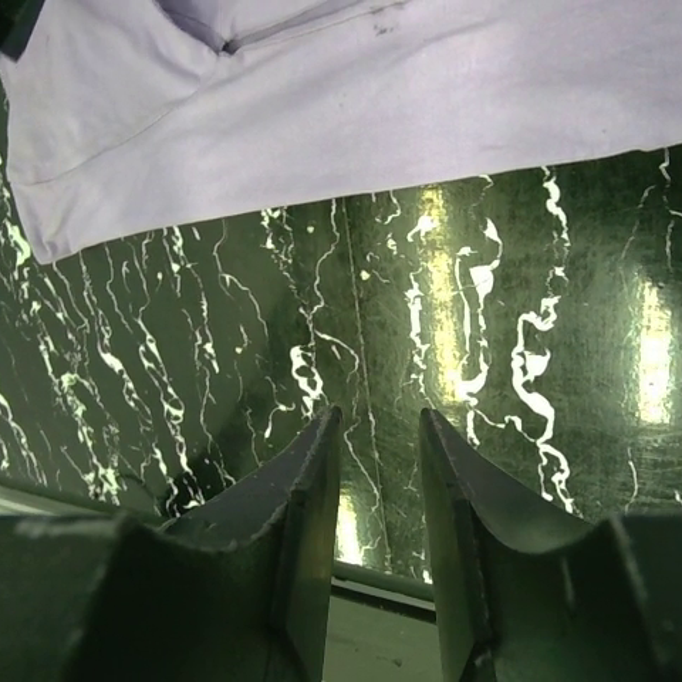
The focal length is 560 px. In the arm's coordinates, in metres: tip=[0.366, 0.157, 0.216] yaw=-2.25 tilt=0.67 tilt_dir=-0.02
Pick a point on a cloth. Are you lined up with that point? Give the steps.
Cloth: at (162, 112)
Spot straight below the gripper: (535, 267)
Error right in the picture ≈ -0.257 m
Error up in the picture ≈ 0.089 m
Picture right, in the arm's axes = (cos(yaw), sin(yaw)) = (cos(-2.25), sin(-2.25)) = (-0.628, -0.778)
Picture up, in the arm's axes = (-sin(yaw), cos(yaw)) = (0.778, -0.628)
Move = error right × picture right + error up × picture up = -0.257 × (-0.628, -0.778) + 0.089 × (0.778, -0.628) = (0.231, 0.144) m
Target = tip + move = (0.366, 0.157) + (0.231, 0.144) = (0.597, 0.301) m
Distance to move = √(0.231² + 0.144²) = 0.272 m
Lined up (within 0.02 m)? 0.272 ≥ 0.02, so no
